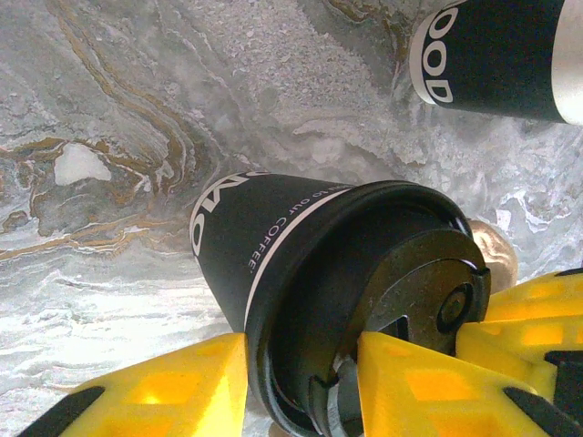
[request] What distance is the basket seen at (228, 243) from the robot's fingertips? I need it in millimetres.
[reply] I can't spot any basket.
